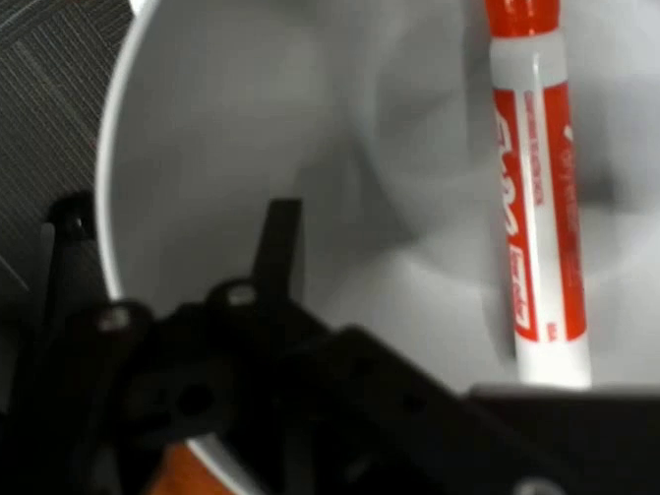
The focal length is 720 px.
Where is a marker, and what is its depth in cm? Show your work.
Position in the image: (536, 164)
Edge pixels: (499, 148), (572, 142)
Apparent span = sqrt((572 - 499)^2 + (148 - 142)^2) = 73 px
True span ≈ 1.7 cm
Distance from the camera = focal length * true span / apparent span = 720 * 1.7 / 73 = 16.8 cm
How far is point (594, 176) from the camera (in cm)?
19.4
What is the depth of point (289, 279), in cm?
12.8
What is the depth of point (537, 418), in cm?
9.1
